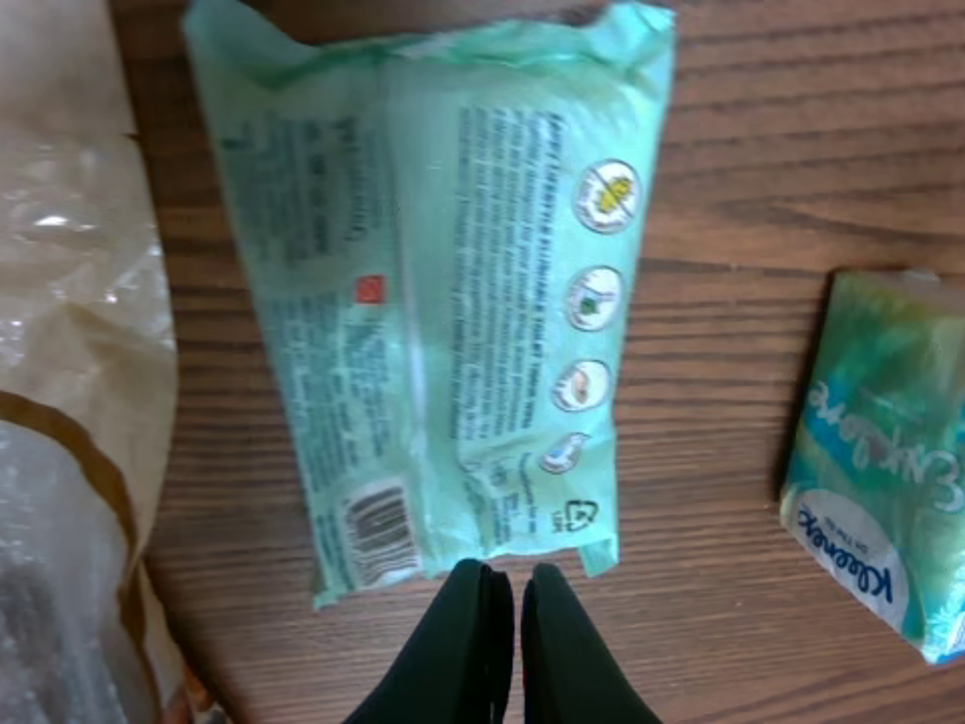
- the teal packet at 963,383 distance (gripper tips): 3.9 inches
- the white barcode label at 378,529 lateral position vs fingertips: 1.1 inches to the left
- forward gap from the gripper tips along the gripper's pointing direction to the white barcode label at 378,529: 1.7 inches
